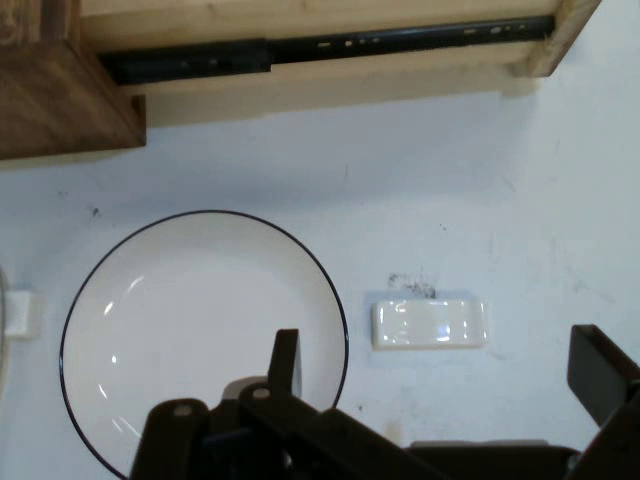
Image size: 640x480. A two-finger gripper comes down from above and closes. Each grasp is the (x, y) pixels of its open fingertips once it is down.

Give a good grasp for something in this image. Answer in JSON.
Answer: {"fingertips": [[425, 285], [432, 366]]}

